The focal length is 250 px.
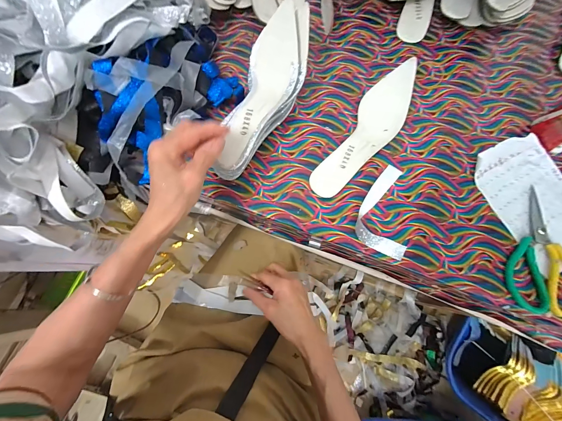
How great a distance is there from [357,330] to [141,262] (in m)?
0.92

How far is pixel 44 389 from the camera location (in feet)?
0.86

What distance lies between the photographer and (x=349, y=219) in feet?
1.29

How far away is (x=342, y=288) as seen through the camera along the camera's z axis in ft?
3.25

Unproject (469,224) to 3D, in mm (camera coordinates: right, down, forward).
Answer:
(298, 23, 396)

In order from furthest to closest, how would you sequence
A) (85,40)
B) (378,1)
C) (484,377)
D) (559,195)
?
(484,377) → (378,1) → (559,195) → (85,40)

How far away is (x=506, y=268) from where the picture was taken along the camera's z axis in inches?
14.76

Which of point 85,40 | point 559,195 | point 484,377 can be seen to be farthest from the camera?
point 484,377

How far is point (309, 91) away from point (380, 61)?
5.98 inches

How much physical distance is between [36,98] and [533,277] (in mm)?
729

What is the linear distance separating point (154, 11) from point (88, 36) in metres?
0.10

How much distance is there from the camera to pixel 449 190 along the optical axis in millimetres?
409

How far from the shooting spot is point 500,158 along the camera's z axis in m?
0.42

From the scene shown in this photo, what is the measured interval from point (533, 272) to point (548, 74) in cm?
37.7

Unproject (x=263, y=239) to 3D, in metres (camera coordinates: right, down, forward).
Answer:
(-0.033, 0.054, 0.472)

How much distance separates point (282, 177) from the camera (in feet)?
1.35

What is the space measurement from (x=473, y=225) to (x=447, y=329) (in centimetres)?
83.0

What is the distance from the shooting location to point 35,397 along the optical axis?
23.3 centimetres

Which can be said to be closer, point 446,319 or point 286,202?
point 286,202

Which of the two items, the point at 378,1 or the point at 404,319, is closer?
the point at 378,1

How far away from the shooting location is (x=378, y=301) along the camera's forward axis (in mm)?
1007

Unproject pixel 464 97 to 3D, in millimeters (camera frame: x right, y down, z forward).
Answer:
(330, -204, 451)
